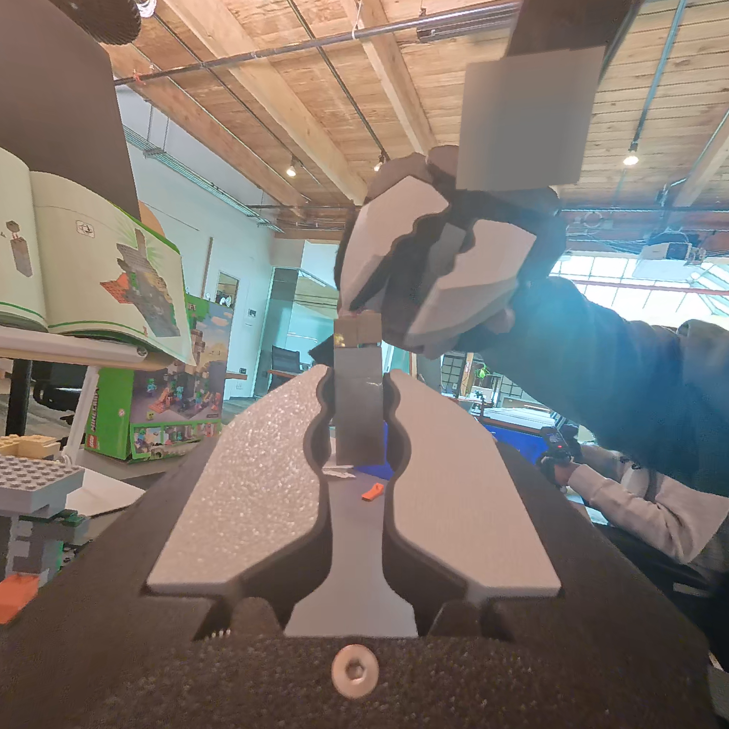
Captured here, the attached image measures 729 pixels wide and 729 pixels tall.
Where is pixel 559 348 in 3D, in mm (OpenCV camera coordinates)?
(159, -10, 325)

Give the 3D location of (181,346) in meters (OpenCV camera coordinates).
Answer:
(-0.241, -0.018, 0.521)

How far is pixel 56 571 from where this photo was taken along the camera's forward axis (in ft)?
0.79

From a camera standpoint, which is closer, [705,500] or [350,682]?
[350,682]

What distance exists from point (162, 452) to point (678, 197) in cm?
524.5

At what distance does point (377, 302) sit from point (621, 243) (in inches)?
220.22

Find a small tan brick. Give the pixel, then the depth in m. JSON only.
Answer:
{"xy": [358, 327], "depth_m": 0.131}

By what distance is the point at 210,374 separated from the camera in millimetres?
702

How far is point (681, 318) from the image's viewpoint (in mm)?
5064

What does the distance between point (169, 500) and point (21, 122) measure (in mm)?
544

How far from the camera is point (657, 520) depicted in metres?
0.81

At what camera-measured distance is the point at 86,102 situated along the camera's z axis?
20.45 inches

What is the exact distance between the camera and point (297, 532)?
6.8 centimetres

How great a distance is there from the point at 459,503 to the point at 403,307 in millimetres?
129

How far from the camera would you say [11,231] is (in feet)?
1.20

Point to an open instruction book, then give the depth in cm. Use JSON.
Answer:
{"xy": [35, 261], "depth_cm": 38.5}

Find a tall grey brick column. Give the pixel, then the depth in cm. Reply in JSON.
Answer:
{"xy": [358, 408], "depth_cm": 13.0}

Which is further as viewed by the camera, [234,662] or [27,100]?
[27,100]

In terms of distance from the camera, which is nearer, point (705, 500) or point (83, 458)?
point (83, 458)

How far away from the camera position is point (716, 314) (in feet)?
16.51
